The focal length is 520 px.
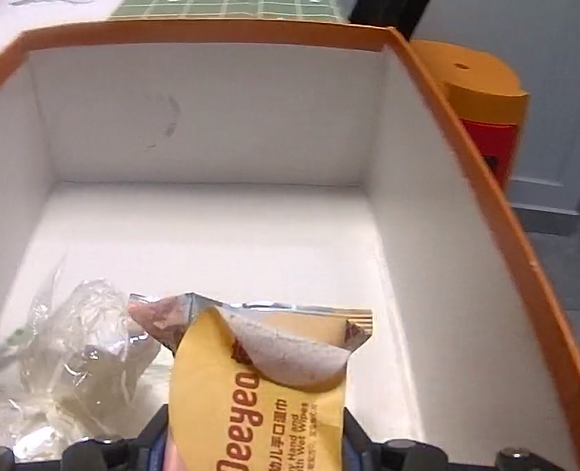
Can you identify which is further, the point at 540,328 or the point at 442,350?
the point at 442,350

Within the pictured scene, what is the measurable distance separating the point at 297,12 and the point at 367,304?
0.493m

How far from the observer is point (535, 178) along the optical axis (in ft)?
4.768

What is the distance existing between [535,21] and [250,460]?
4.389ft

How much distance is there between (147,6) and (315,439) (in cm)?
68.0

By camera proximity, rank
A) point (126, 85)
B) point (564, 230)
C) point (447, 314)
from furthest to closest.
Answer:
point (564, 230), point (126, 85), point (447, 314)

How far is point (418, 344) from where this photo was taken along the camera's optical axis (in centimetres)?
23.7

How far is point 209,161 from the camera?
1.093 feet

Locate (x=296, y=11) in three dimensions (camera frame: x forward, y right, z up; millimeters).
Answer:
(648, 11, 292)

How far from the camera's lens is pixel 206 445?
0.357ft

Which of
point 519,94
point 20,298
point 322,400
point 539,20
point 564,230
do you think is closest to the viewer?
point 322,400

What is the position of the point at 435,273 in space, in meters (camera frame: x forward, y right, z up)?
(0.218, 0.062, -0.015)

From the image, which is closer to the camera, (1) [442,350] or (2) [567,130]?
(1) [442,350]

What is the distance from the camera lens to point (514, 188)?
4.843 feet

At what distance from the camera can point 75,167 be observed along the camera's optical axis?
1.069 feet

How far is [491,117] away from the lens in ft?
3.138

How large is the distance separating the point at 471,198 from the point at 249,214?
0.171 meters

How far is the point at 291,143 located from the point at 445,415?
193 millimetres

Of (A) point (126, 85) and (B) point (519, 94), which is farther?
(B) point (519, 94)

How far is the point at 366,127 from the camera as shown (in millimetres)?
322

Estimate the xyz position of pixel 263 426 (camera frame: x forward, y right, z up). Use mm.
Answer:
(115, -6, -43)

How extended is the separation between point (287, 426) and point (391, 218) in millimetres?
199

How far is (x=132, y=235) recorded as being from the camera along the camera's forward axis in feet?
1.000
